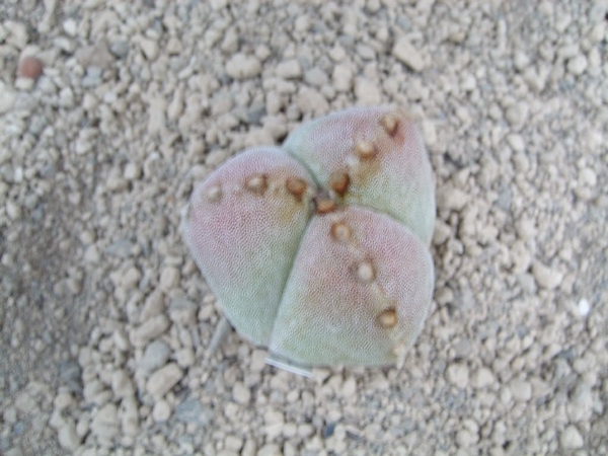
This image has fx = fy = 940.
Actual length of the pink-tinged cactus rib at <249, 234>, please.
1.1 inches

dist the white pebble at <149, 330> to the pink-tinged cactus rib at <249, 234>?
1.7 inches

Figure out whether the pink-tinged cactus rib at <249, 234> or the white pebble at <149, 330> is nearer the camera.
the pink-tinged cactus rib

